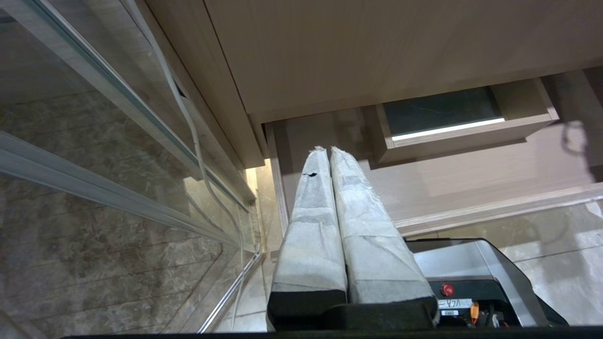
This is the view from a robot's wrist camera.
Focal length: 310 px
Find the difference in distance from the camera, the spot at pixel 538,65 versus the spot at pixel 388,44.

15.9 cm.

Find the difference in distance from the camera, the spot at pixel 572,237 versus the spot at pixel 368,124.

26.5 cm.

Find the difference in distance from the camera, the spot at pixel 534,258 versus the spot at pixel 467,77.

42.9 cm.

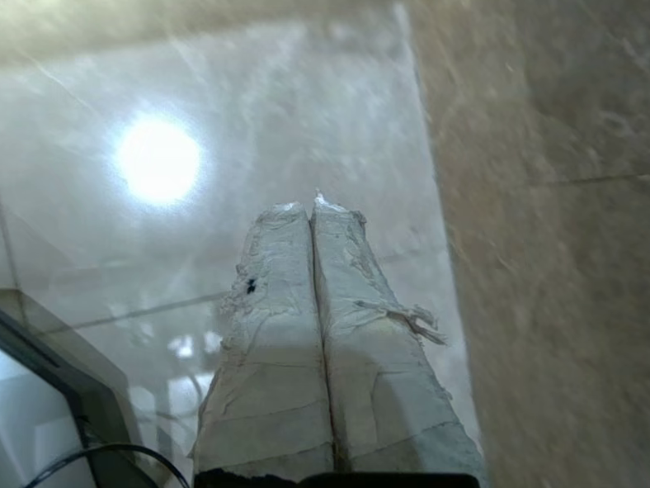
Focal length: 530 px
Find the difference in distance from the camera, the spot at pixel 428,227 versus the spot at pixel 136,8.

11.6 cm.

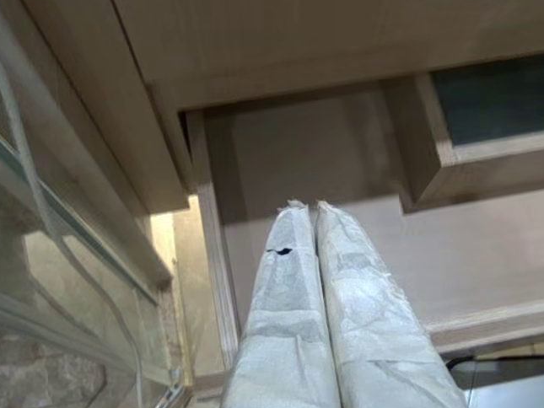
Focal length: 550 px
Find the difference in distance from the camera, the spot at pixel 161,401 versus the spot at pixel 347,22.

32.3 cm.

